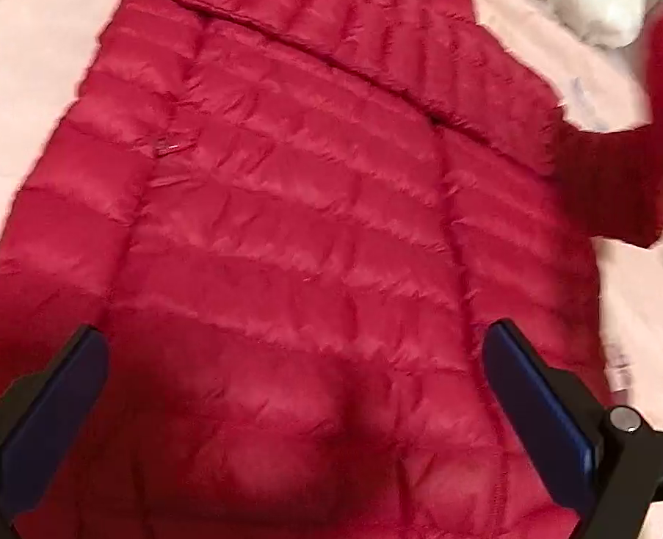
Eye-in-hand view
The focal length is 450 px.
Question: Let me know the depth of the red jacket located at (273, 190). Use inches.
Answer: 8

Question: Estimate the true distance between pixel (13, 258) and the red jacket located at (273, 190). Use inches.
Answer: 5

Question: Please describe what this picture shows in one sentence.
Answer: A red quilted, puffer-style garment lies spread out on a pale surface, with the two dark fingers of a gripper visible at the lower left and lower right and a white object partly visible at the top right.

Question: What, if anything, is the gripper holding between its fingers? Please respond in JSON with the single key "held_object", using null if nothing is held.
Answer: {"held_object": null}

Question: Tell me the distance between the camera and pixel (13, 258). Use inches.
Answer: 5

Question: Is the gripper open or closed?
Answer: The gripper is open.

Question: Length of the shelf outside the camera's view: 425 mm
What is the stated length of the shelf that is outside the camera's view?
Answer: The stated length of the shelf is 425 mm.

